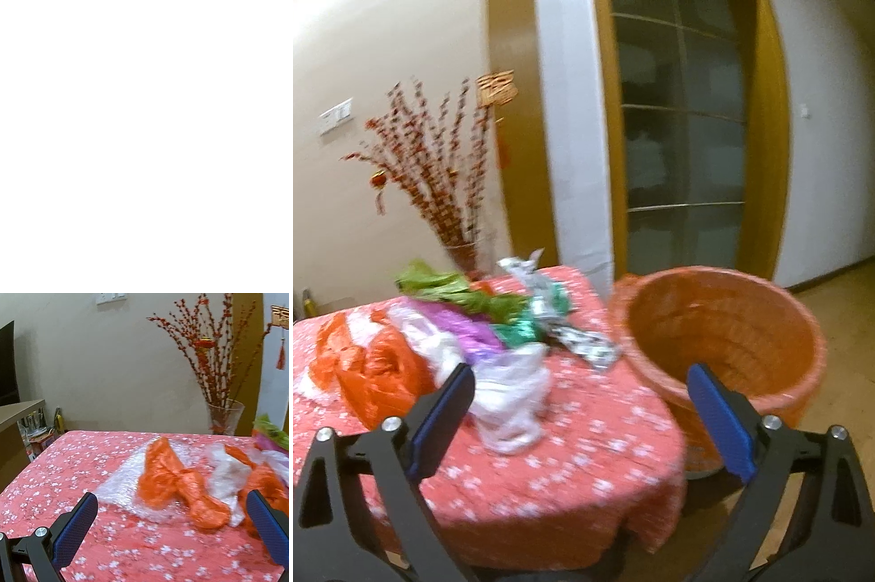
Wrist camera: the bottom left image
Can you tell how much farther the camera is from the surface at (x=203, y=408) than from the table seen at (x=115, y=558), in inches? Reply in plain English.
It's 28.5 in farther away.
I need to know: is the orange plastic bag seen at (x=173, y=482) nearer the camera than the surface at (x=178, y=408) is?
Yes.
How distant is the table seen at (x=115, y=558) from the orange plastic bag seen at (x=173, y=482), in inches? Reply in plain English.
Somewhere around 5.1 in.
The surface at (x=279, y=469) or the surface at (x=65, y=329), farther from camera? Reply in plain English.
The surface at (x=65, y=329), I'd say.
